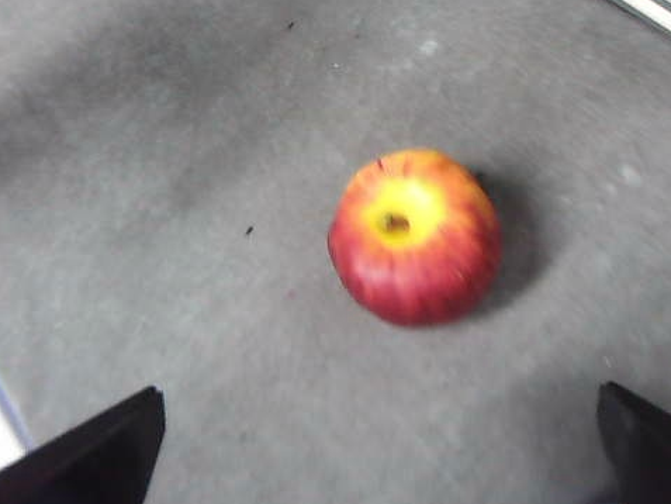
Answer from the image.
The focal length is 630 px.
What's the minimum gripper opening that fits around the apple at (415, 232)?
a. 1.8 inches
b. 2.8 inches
b.
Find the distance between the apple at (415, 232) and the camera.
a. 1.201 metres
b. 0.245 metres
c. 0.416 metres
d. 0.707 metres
b.
